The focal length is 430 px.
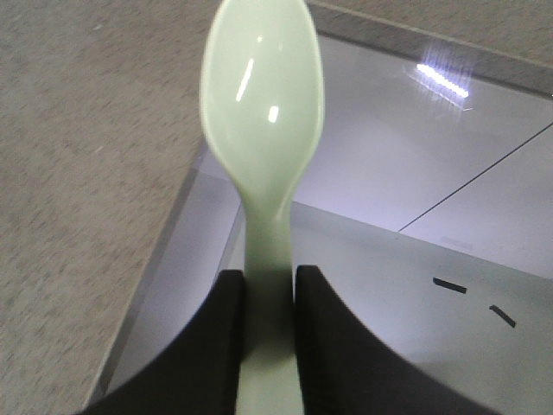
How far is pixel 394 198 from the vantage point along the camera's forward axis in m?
0.938

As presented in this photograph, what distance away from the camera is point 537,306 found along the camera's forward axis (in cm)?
119.3

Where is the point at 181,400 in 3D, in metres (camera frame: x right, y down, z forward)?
(-0.012, 0.030, 0.062)

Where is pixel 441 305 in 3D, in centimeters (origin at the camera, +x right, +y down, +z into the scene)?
(47.1, 31.8, 117.0)

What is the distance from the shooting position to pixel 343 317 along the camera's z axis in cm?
9.0

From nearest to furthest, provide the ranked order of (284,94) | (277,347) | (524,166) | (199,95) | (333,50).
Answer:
(277,347), (284,94), (199,95), (333,50), (524,166)

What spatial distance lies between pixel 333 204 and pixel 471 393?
593 millimetres

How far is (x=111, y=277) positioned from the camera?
0.362 meters

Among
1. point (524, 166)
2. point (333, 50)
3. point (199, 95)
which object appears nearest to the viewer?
point (199, 95)

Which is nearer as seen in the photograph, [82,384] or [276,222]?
[276,222]

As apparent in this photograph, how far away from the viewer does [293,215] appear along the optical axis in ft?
4.040

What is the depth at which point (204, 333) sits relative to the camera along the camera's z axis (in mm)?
84

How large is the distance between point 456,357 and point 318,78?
47.54 inches

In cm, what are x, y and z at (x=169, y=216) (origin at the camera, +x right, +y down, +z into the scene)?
(-8.8, 2.5, 38.6)

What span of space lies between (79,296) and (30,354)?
5.4 cm

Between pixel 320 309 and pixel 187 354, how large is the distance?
31mm

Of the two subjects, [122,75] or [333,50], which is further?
[333,50]

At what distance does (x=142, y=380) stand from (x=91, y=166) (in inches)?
14.24

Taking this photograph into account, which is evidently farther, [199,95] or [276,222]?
[199,95]

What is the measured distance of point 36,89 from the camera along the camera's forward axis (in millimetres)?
423

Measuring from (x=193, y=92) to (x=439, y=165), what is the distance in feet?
1.550

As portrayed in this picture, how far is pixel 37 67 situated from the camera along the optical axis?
1.419ft

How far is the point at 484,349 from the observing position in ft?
3.755
